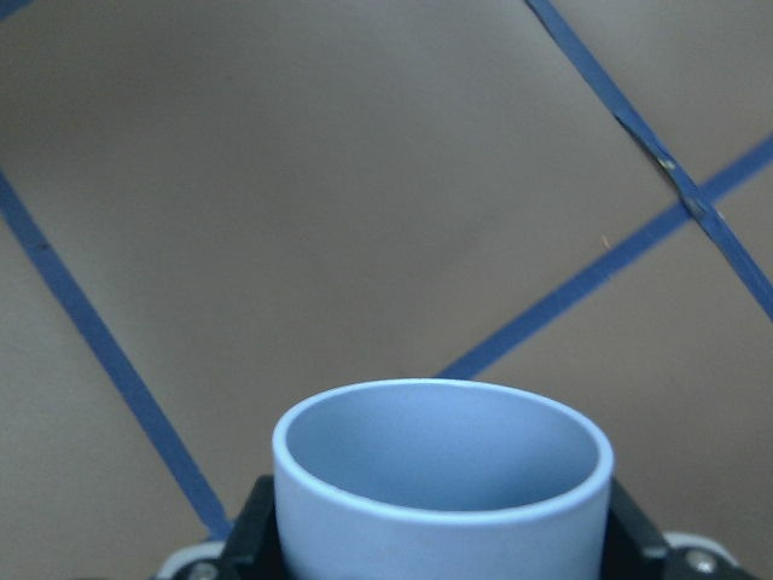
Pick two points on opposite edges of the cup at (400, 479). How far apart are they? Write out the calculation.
Actual size: about 7.3 cm
Endpoints: (274, 479), (610, 479)
Apparent size = 610 - 274 = 336 px
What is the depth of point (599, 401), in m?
0.234
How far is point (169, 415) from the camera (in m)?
0.228
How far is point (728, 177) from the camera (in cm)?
24.7
